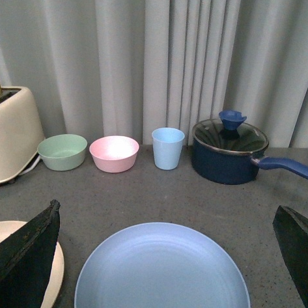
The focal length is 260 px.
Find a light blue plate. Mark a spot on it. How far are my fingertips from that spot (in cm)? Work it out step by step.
Where the fingertips would meet: at (163, 213), depth ≈ 10.0 cm
Light blue plate: at (163, 269), depth ≈ 37.9 cm
Forward = object depth − fingertip depth = 37.9 − 10.0 = 27.9 cm
Right of the fingertips ≈ 2.1 cm
Down from the fingertips ≈ 14.7 cm
Straight-line distance = √(forward² + right² + down²) = √(27.9² + 2.1² + 14.7²) = 31.6 cm
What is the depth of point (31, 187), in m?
0.547
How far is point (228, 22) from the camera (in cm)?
54.6
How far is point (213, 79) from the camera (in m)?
0.607
